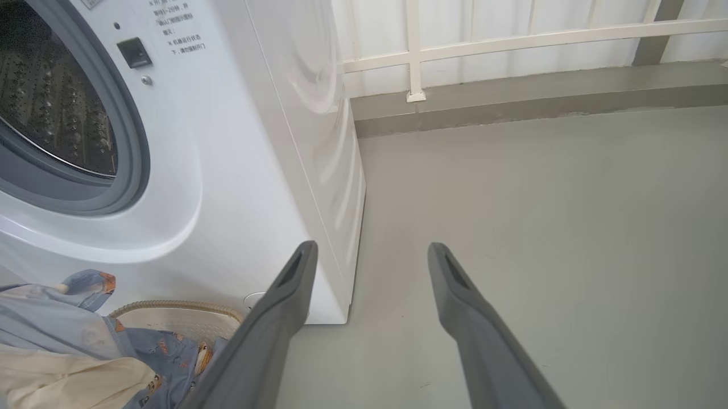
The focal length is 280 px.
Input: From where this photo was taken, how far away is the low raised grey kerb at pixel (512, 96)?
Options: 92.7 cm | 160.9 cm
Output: 92.7 cm
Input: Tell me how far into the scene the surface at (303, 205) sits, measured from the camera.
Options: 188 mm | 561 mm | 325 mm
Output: 325 mm
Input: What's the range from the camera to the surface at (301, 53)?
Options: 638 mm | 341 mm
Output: 341 mm
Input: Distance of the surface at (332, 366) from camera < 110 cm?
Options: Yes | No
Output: Yes
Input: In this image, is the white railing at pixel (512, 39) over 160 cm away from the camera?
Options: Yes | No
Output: No
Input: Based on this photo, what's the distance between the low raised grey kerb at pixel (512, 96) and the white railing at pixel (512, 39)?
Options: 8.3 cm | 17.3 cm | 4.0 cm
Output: 17.3 cm
